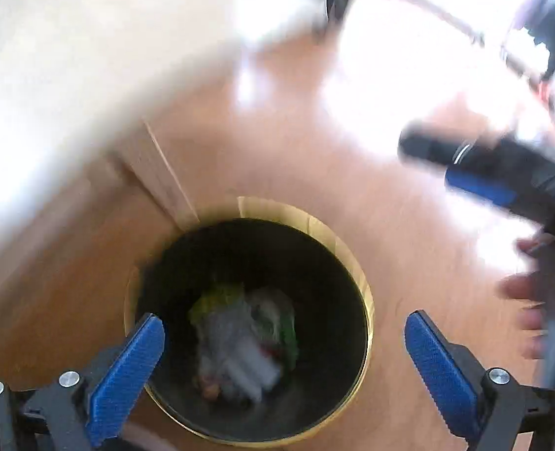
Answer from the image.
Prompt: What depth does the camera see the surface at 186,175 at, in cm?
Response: 68.4

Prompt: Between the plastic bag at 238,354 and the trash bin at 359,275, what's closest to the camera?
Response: trash bin

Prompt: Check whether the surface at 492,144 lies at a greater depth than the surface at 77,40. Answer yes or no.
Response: no

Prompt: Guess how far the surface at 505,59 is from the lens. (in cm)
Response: 203.1

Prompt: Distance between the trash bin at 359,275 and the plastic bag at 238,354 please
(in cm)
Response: 22.2

